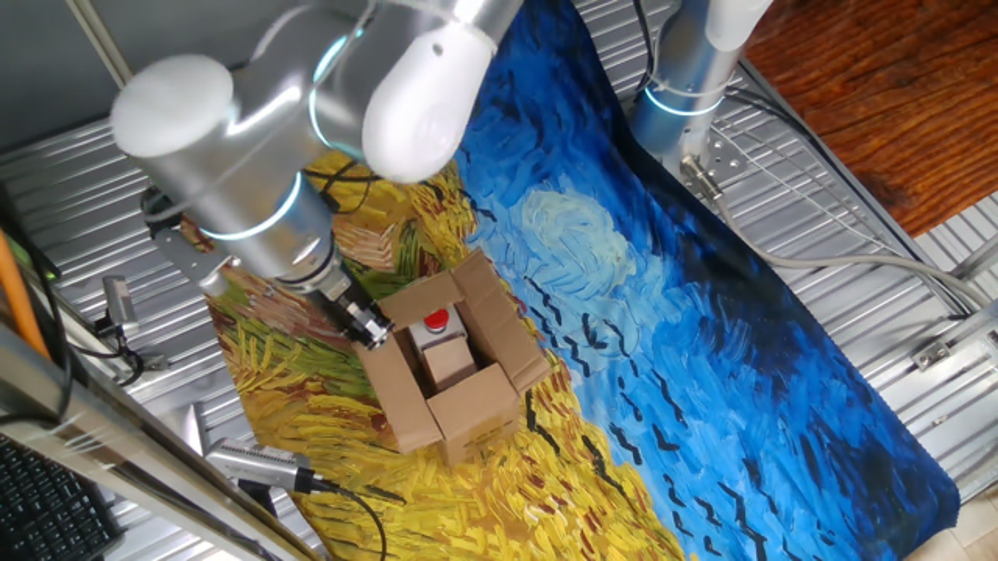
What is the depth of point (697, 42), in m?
0.961
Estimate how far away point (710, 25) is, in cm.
92.2
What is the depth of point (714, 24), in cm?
91.5
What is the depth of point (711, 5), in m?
0.890
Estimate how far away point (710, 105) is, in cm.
107.4
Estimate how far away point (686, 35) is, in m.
0.964
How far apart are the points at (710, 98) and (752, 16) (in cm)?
15.0
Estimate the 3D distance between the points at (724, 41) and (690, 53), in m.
0.049
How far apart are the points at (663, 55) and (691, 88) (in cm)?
6.2
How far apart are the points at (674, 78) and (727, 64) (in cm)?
7.3
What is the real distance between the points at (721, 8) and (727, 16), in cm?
1.8
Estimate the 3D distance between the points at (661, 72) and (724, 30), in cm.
12.7
